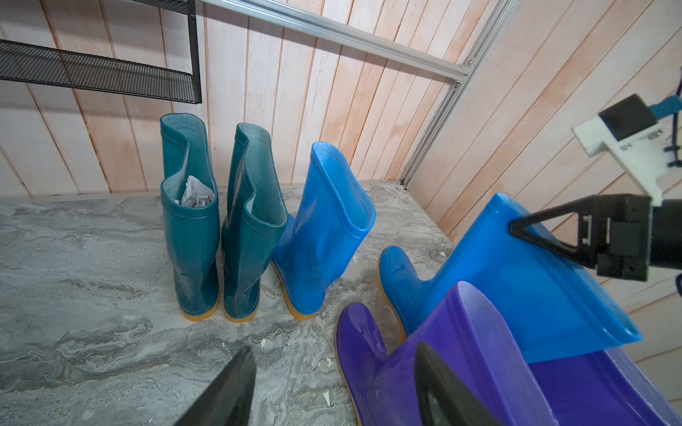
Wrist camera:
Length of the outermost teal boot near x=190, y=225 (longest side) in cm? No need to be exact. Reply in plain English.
About 29 cm, I think.
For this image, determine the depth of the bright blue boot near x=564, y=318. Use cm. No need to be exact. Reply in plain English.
Somewhere near 25 cm.
